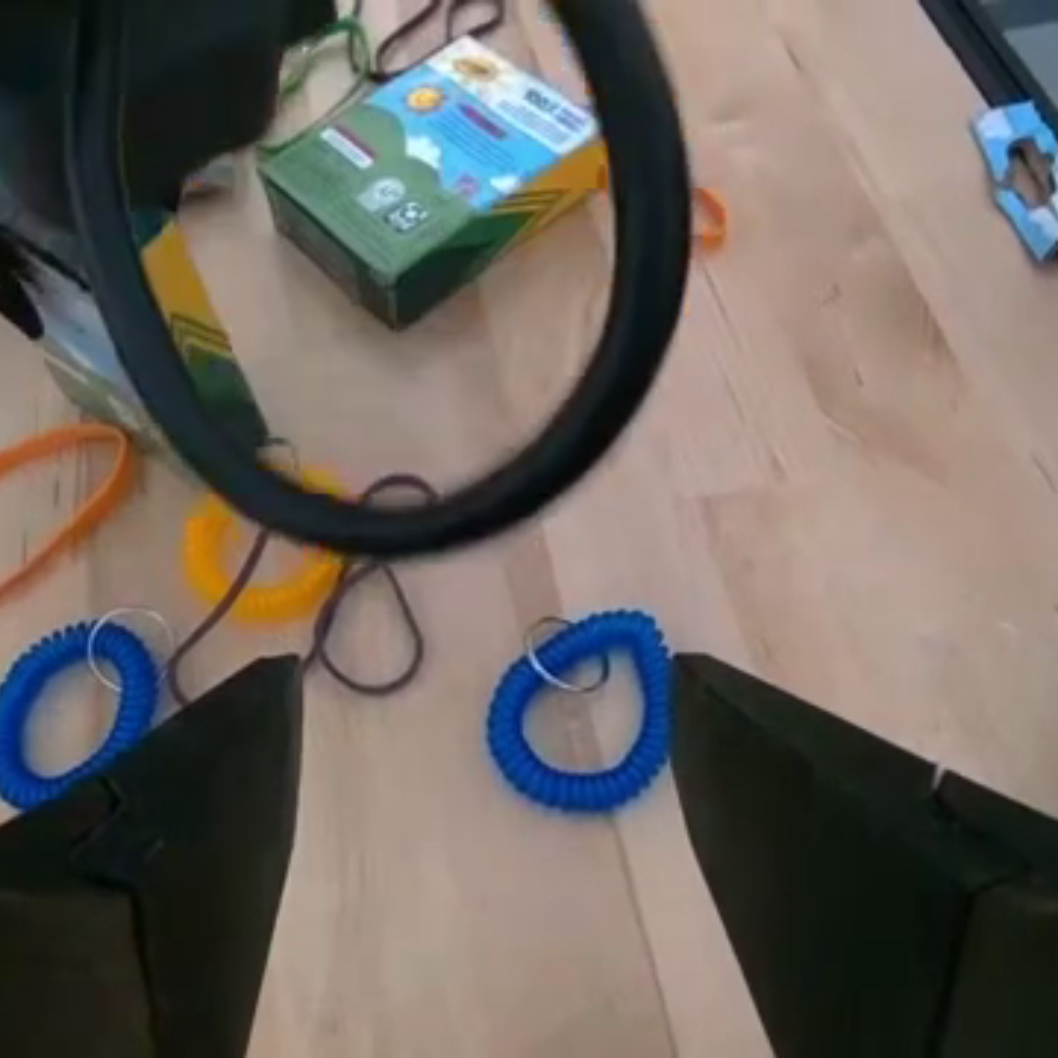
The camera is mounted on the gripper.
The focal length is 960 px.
What does the green box measure across?
Approx. 10.2 cm.

What's the distance from my viewpoint to the green box?
Approx. 31.6 cm.

